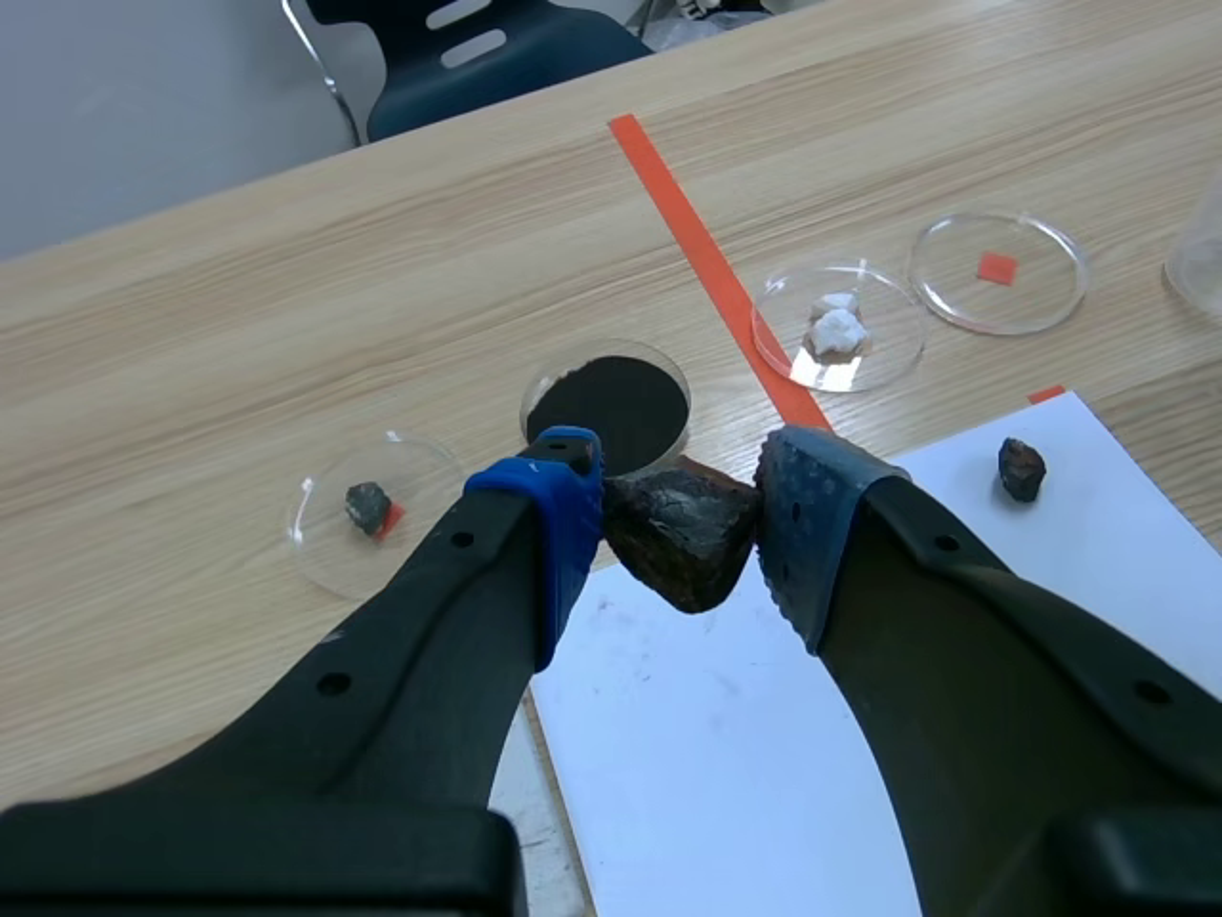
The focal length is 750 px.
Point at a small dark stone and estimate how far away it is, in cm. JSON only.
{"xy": [367, 505], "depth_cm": 35.6}
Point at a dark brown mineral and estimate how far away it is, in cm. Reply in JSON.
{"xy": [682, 545], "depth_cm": 13.9}
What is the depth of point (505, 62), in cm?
107.8
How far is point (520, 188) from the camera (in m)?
0.497
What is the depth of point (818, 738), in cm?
29.8
